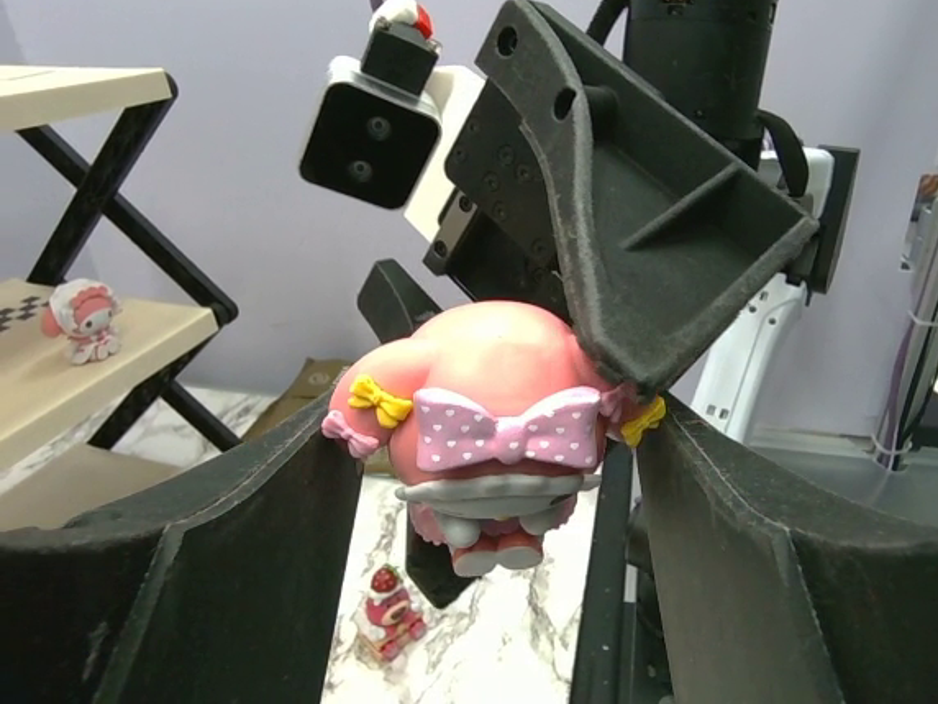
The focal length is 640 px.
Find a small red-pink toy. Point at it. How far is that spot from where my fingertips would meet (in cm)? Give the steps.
Where the fingertips would meet: pixel (501, 399), depth ≈ 14.9 cm
Small red-pink toy: pixel (387, 621), depth ≈ 51.5 cm
Ahead = object depth − fingertip depth = 51.5 − 14.9 = 36.6 cm
Right of the fingertips ≈ -10.8 cm
Down from the fingertips ≈ 22.6 cm
Distance = √(ahead² + right² + down²) = √(36.6² + (-10.8)² + 22.6²) = 44.4 cm
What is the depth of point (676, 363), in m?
0.11
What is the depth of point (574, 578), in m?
0.60
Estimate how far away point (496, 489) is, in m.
0.11
